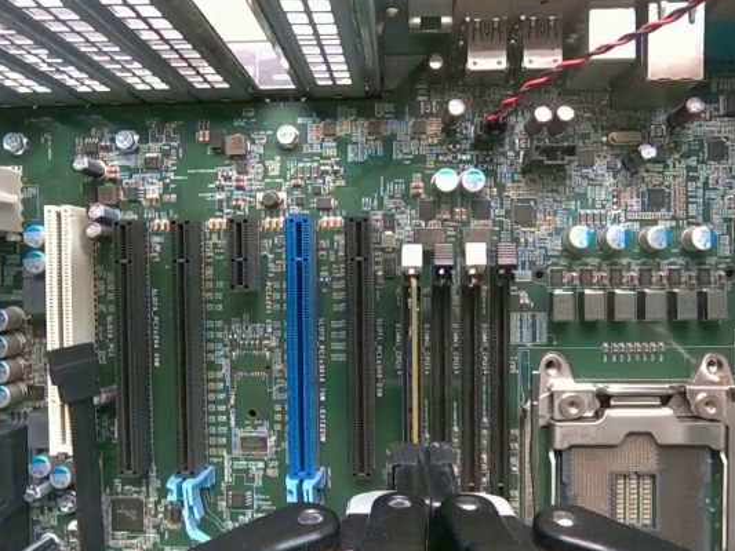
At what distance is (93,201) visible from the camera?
199 mm

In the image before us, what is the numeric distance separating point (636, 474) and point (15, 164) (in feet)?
0.82

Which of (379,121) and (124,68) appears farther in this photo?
(379,121)

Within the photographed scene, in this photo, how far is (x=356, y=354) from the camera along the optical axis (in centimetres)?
19.0

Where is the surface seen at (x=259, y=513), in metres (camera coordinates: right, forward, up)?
(-0.039, 0.196, -0.086)

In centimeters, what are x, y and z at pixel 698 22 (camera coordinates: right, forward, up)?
(9.8, 15.7, 7.5)

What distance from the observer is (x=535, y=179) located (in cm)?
18.9

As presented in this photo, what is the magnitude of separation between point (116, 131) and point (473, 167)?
129 millimetres

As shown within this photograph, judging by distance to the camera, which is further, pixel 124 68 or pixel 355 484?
pixel 355 484

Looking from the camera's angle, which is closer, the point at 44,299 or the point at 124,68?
the point at 124,68

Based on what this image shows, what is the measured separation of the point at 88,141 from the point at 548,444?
0.647 feet

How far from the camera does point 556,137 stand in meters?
0.19

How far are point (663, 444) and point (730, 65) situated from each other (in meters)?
0.13

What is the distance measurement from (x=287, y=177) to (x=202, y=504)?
119 millimetres

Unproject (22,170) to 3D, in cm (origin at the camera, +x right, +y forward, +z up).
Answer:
(-12.6, 20.1, 3.9)

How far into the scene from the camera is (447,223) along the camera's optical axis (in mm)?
191

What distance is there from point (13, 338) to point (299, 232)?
111mm

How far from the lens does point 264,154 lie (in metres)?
0.20

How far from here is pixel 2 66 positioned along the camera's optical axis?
16.5 cm

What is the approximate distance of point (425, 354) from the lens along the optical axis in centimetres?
19.0

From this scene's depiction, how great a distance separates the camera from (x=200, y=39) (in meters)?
0.15
